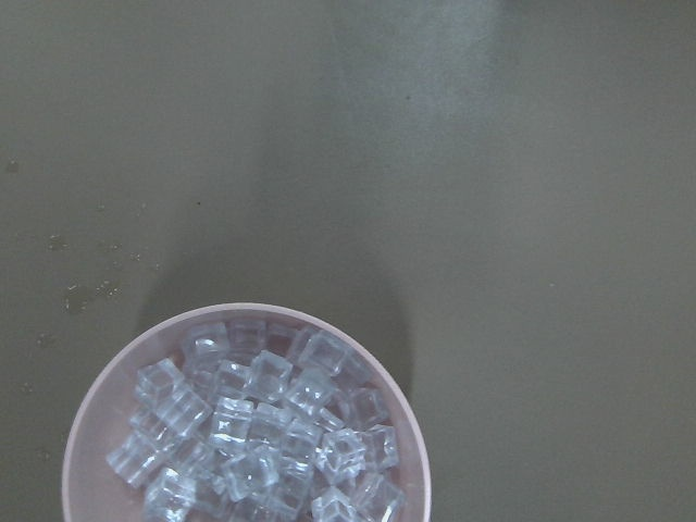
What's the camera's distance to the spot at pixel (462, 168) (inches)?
14
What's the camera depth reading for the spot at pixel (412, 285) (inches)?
14
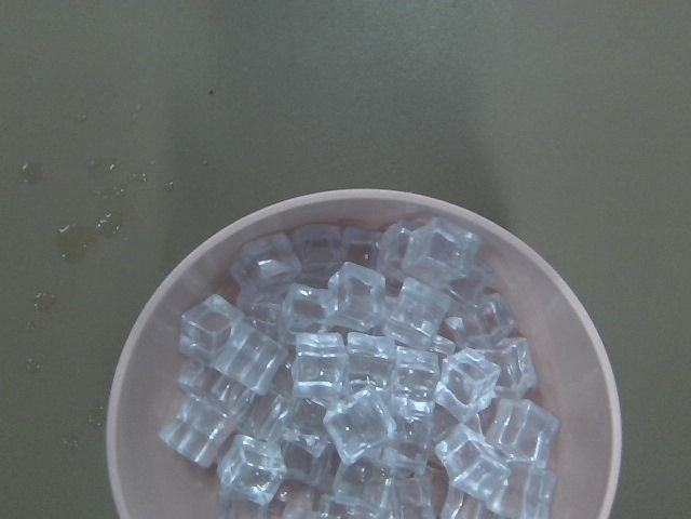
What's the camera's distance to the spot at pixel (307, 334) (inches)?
9
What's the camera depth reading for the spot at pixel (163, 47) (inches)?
11
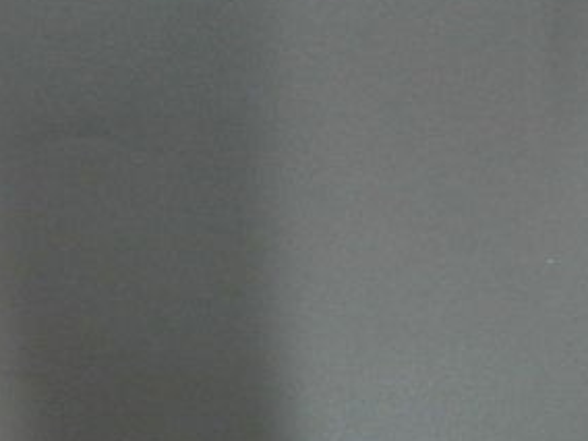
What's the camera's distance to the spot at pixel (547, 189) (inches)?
13
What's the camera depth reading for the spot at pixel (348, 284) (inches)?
14
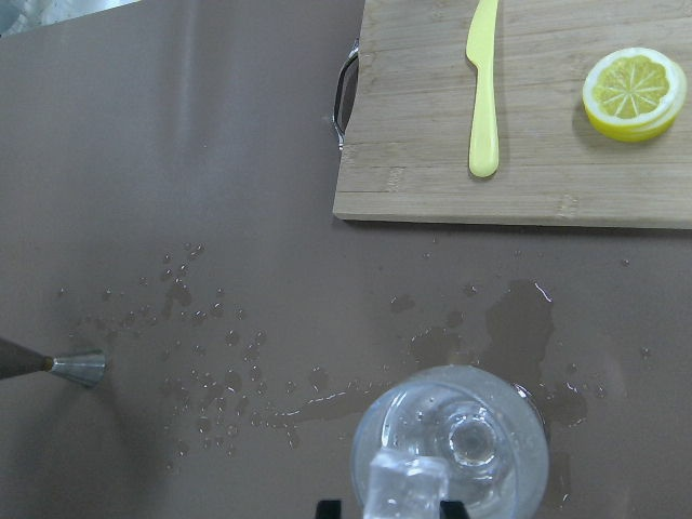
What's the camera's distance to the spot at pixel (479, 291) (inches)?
15
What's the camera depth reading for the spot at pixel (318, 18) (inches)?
20
